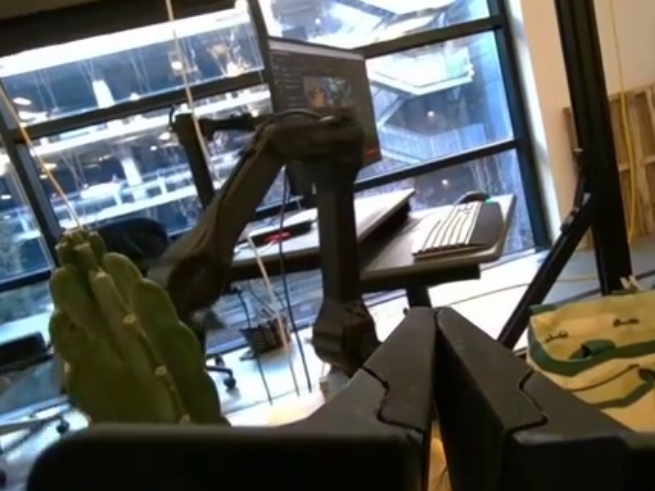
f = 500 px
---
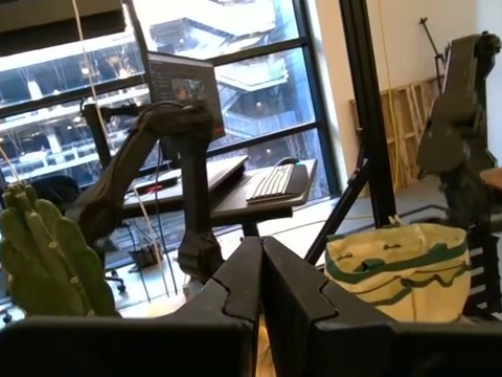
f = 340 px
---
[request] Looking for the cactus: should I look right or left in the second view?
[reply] left
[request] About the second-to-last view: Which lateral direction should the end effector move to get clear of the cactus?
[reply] right
